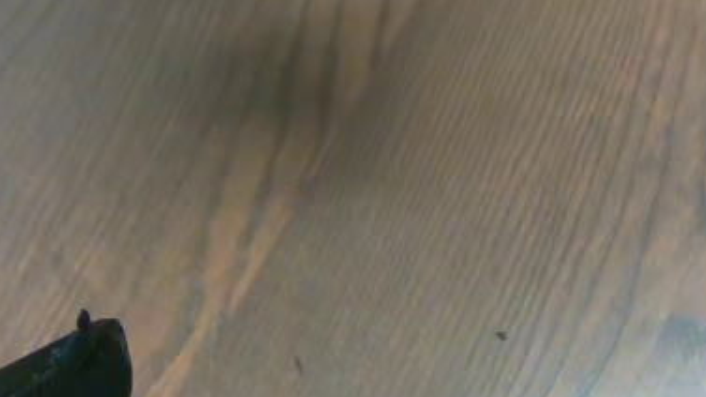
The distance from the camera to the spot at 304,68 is 12.8 inches.
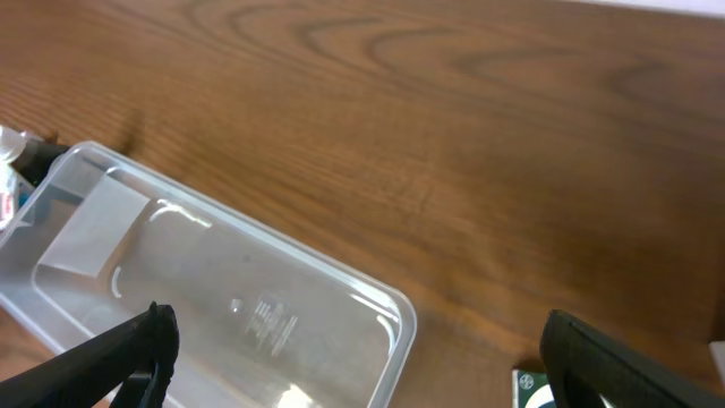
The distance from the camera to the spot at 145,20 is 20.3 inches.
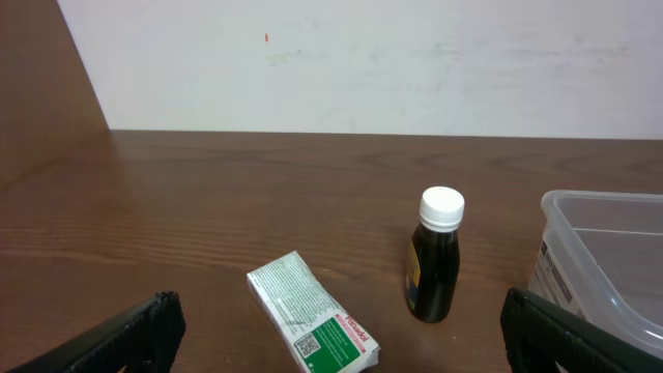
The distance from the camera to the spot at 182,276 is 13.0 inches.
